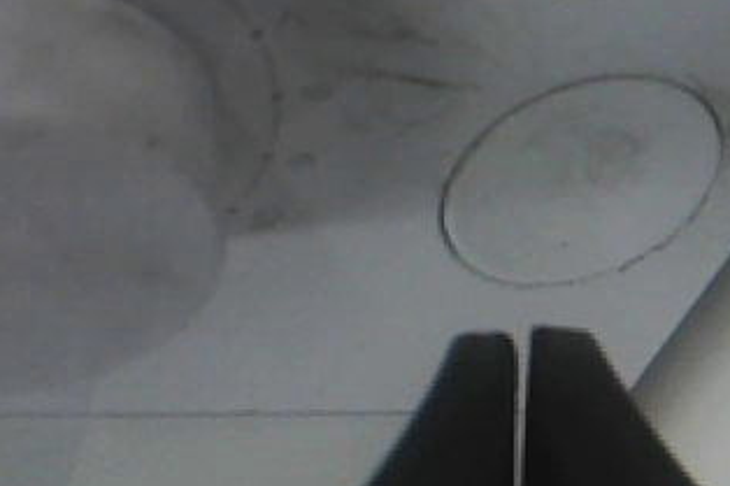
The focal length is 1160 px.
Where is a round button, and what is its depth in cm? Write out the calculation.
Position in the image: (584, 182)
Endpoints: (446, 236), (722, 125)
Size in pixels = sqrt((722 - 446)^2 + (236 - 125)^2) = 297 px
Actual size ≈ 3.6 cm
Distance = focal length * actual size / size in pixels = 1160 * 3.6 / 297 = 14.1 cm
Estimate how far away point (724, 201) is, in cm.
14.9
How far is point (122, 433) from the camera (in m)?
0.15
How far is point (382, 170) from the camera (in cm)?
12.7
